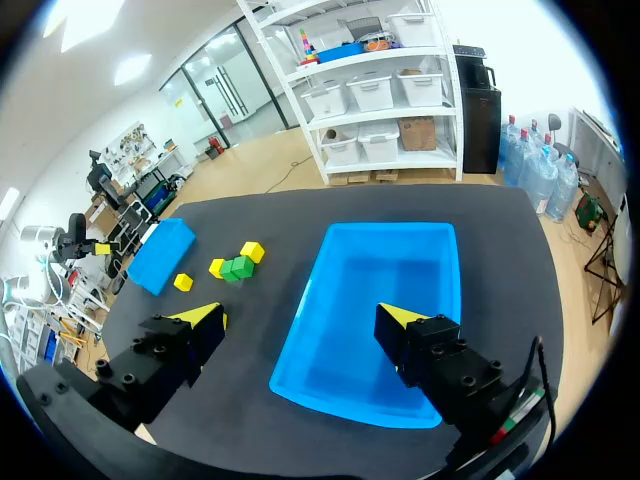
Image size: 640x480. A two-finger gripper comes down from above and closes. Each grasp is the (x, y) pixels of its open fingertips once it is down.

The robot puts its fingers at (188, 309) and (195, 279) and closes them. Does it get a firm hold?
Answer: No

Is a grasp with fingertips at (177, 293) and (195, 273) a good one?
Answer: Yes

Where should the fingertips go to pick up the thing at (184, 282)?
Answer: [[183, 298], [190, 271]]

